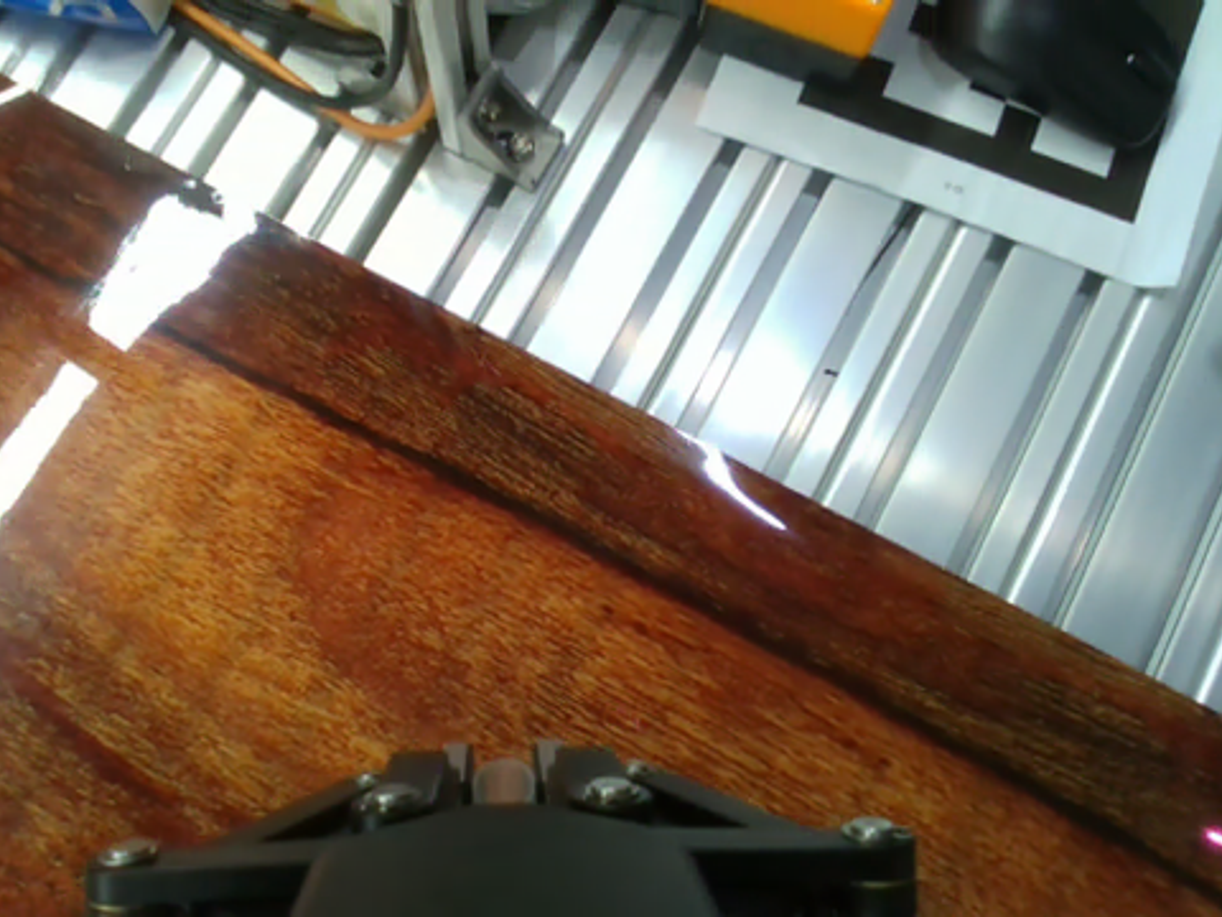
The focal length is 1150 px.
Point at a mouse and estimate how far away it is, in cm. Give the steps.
Pixel: (1083, 59)
Edges: (963, 73), (1179, 73)
Apparent size = 1179 - 963 = 216 px
Physical size ≈ 8.8 cm
Depth = focal length · physical size / apparent size = 1150 · 8.8 / 216 = 46.9 cm
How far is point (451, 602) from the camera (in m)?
0.461
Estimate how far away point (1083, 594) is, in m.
0.459
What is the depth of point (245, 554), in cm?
46.6
